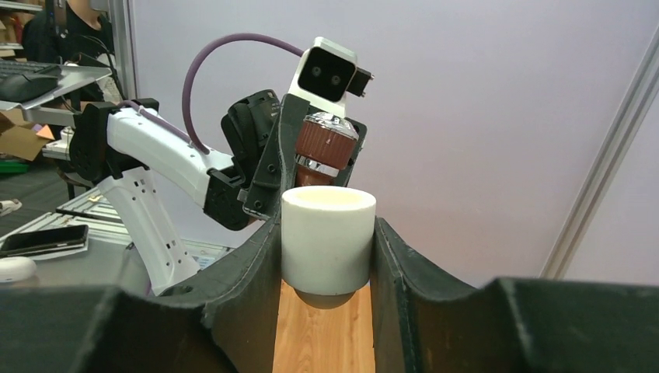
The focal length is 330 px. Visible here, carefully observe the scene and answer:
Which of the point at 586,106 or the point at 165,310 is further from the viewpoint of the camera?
the point at 586,106

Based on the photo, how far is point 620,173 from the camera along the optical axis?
670mm

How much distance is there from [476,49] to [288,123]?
55.2 cm

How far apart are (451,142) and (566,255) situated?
39.0 cm

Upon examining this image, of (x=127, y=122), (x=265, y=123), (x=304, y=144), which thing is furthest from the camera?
(x=127, y=122)

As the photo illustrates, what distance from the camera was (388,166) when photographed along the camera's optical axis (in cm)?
74.6

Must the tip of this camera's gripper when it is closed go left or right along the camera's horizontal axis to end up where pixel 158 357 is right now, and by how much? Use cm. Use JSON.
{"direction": "left", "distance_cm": 1.6}

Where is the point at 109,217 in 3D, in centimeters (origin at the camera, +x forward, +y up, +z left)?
(91.0, -9.2, 59.4)

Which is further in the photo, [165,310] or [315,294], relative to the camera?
[315,294]

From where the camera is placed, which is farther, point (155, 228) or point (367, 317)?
point (367, 317)

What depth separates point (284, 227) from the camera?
0.379ft

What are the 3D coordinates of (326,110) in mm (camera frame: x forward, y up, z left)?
(290, 64, -1)

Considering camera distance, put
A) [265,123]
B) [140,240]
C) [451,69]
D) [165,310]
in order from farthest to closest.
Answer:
[451,69], [140,240], [265,123], [165,310]

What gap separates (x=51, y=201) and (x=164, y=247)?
2.598 meters

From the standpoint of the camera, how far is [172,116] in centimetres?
74.1

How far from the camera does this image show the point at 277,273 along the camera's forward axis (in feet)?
0.381

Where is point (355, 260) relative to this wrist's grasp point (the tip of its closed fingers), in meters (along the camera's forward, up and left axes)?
(-0.038, -0.007, -0.016)

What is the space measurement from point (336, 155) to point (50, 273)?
31.18 inches

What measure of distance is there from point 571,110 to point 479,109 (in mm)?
182

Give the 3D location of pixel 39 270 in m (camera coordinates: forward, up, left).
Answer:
(0.701, -0.182, 0.609)

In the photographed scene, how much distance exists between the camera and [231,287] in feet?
0.237

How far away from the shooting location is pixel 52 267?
712mm

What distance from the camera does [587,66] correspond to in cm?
63.8

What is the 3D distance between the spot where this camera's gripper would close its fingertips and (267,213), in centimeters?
10.2

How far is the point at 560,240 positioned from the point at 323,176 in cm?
79.8

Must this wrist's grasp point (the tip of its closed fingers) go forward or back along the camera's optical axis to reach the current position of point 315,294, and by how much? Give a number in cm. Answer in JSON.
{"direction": "back", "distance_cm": 3.7}

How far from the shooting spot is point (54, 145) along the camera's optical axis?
1.214m
